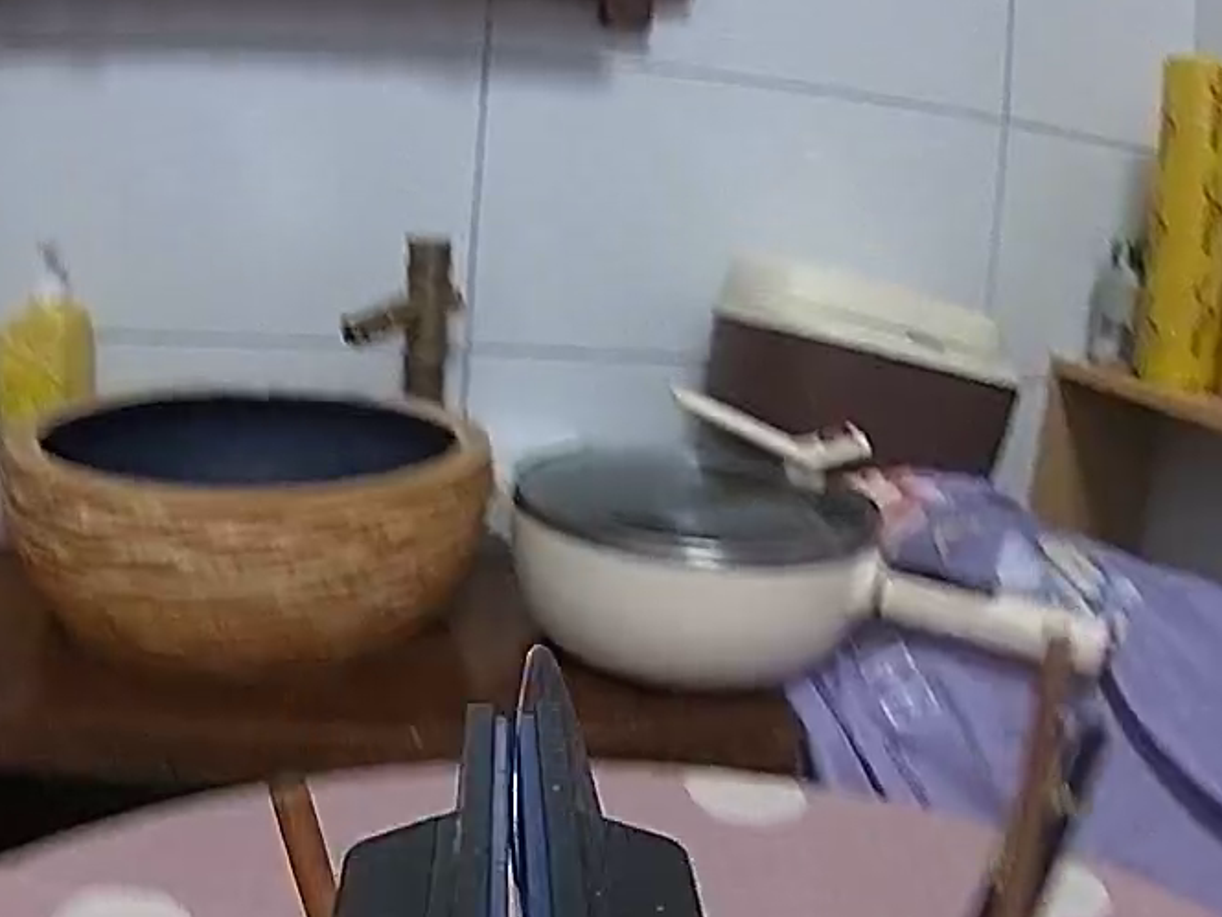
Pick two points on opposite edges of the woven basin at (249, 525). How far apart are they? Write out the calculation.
Actual size ~ 34.9 cm
Edges: (6, 532), (483, 532)
Size in pixels = 483 - 6 = 477 px
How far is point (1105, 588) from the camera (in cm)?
77.4
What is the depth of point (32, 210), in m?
1.05
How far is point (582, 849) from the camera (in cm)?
9.1
